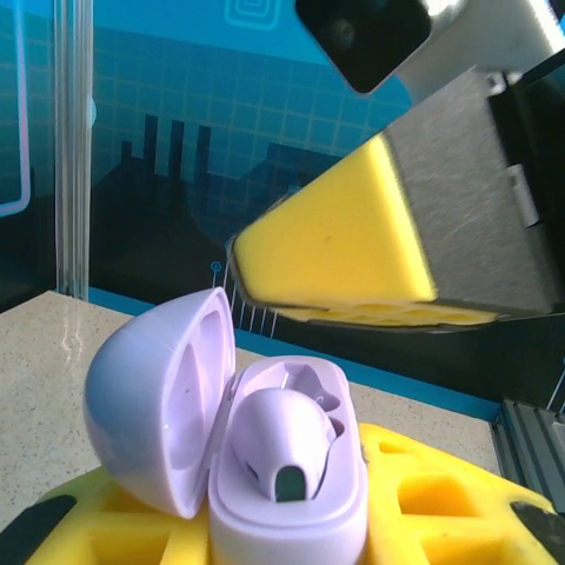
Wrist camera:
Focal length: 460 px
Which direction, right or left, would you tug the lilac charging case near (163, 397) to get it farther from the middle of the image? left
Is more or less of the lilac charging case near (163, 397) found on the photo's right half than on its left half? less
